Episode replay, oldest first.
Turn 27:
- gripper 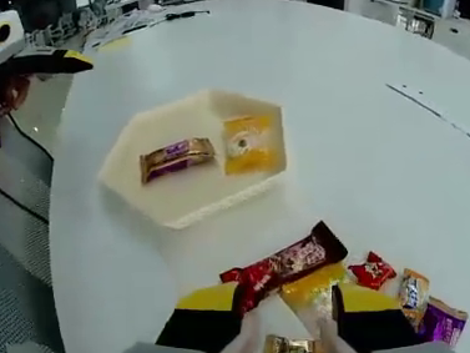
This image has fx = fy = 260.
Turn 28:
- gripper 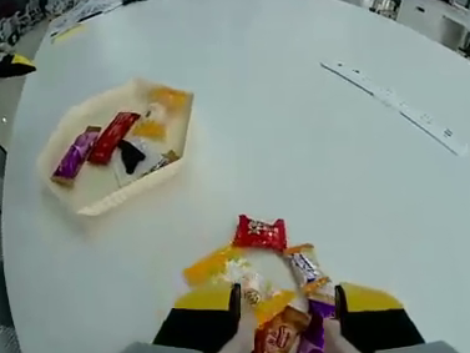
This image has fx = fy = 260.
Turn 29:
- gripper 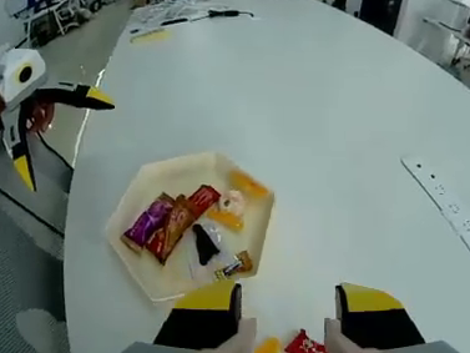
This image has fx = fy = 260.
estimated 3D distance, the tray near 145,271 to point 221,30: 868 mm
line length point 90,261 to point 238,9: 1269 mm
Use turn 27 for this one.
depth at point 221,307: 84 mm
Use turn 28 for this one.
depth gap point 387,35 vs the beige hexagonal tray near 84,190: 326 mm
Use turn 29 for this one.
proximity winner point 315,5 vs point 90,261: Point 90,261
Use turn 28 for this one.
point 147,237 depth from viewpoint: 228 mm
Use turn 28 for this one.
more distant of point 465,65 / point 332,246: Point 465,65
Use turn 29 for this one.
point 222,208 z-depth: 334 mm
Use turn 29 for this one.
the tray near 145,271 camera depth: 297 mm
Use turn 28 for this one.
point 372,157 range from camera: 276 mm
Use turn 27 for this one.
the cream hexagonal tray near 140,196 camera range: 268 mm
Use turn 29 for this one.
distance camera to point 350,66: 658 mm
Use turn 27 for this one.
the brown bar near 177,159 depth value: 275 mm
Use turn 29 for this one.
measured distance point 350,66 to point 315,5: 925 mm
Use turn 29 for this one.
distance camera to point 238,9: 1133 mm
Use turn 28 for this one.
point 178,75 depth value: 418 mm
